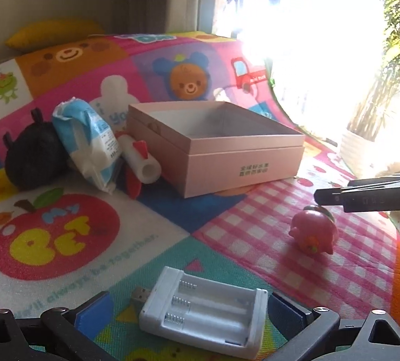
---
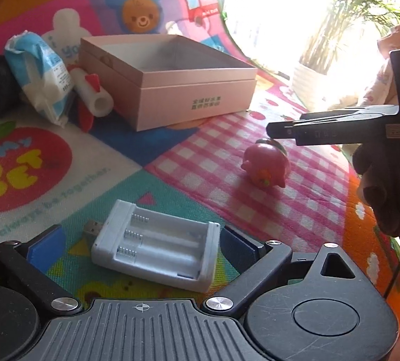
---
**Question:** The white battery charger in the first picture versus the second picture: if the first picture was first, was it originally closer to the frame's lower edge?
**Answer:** yes

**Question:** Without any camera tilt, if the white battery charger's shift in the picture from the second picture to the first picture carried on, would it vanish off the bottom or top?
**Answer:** bottom

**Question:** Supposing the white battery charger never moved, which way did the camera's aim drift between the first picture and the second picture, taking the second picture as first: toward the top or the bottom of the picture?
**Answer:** the top

